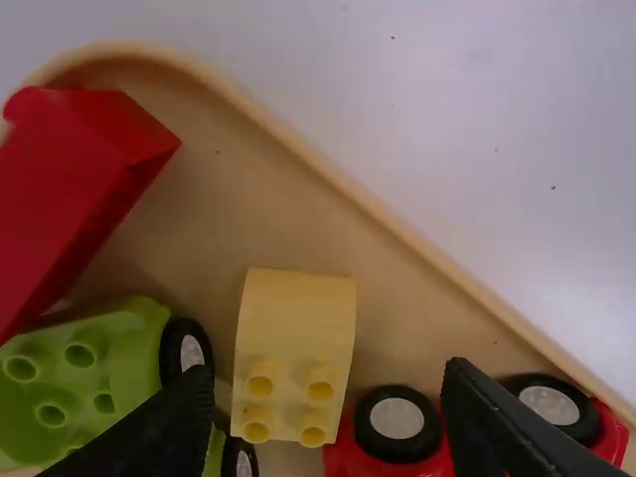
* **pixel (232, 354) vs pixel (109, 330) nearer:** pixel (109, 330)
